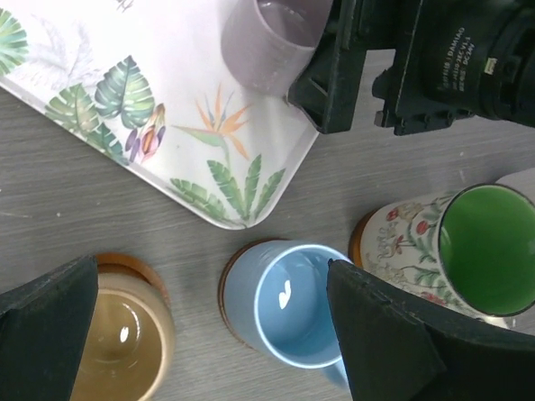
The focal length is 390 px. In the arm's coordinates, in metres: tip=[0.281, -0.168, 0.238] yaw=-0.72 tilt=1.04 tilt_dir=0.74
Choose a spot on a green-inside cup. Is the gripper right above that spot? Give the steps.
Green-inside cup: pixel (494, 242)
Going straight down, the gripper lands at: (170, 274)
Offset right in the picture ≈ 0.275 m
Offset up in the picture ≈ 0.027 m
Picture right, in the arm's axes = (cos(yaw), sin(yaw)) = (cos(-0.72), sin(-0.72)) = (0.752, -0.659)
Picture up, in the arm's axes = (-sin(yaw), cos(yaw)) = (0.659, 0.752)
Move = offset right × picture right + offset up × picture up = 0.275 × (0.752, -0.659) + 0.027 × (0.659, 0.752) = (0.225, -0.161) m
Goal = tip + move = (0.281, -0.168) + (0.225, -0.161) = (0.506, -0.329) m
Length of the move = √(0.225² + (-0.161)²) = 0.277 m
Lined up (within 0.02 m)? 0.277 ≥ 0.02, so no
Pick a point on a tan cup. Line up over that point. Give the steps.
Tan cup: pixel (126, 359)
Going straight down, the gripper lands at: (170, 274)
Offset right in the picture ≈ -0.037 m
Offset up in the picture ≈ -0.070 m
Picture right, in the arm's axes = (cos(yaw), sin(yaw)) = (cos(-0.72), sin(-0.72)) = (0.752, -0.659)
Picture up, in the arm's axes = (-sin(yaw), cos(yaw)) = (0.659, 0.752)
Move = offset right × picture right + offset up × picture up = -0.037 × (0.752, -0.659) + (-0.070) × (0.659, 0.752) = (-0.074, -0.028) m
Goal = tip + move = (0.281, -0.168) + (-0.074, -0.028) = (0.207, -0.196) m
Length of the move = √((-0.074)² + (-0.028)²) = 0.079 m
Lined up to begin with (within 0.02 m)? 0.079 ≥ 0.02, so no
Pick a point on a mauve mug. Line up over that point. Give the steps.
Mauve mug: pixel (288, 24)
Going straight down, the gripper lands at: (170, 274)
Offset right in the picture ≈ 0.115 m
Offset up in the picture ≈ 0.257 m
Picture right, in the arm's axes = (cos(yaw), sin(yaw)) = (cos(-0.72), sin(-0.72)) = (0.752, -0.659)
Picture up, in the arm's axes = (-sin(yaw), cos(yaw)) = (0.659, 0.752)
Move = offset right × picture right + offset up × picture up = 0.115 × (0.752, -0.659) + 0.257 × (0.659, 0.752) = (0.256, 0.117) m
Goal = tip + move = (0.281, -0.168) + (0.256, 0.117) = (0.537, -0.051) m
Length of the move = √(0.256² + 0.117²) = 0.281 m
Lined up to begin with (within 0.02 m)? 0.281 ≥ 0.02, so no
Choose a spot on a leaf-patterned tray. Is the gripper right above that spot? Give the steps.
Leaf-patterned tray: pixel (110, 63)
Going straight down, the gripper lands at: (170, 274)
Offset right in the picture ≈ -0.062 m
Offset up in the picture ≈ 0.198 m
Picture right, in the arm's axes = (cos(yaw), sin(yaw)) = (cos(-0.72), sin(-0.72)) = (0.752, -0.659)
Picture up, in the arm's axes = (-sin(yaw), cos(yaw)) = (0.659, 0.752)
Move = offset right × picture right + offset up × picture up = -0.062 × (0.752, -0.659) + 0.198 × (0.659, 0.752) = (0.084, 0.190) m
Goal = tip + move = (0.281, -0.168) + (0.084, 0.190) = (0.365, 0.022) m
Length of the move = √(0.084² + 0.190²) = 0.208 m
Lined up (within 0.02 m)? 0.208 ≥ 0.02, so no
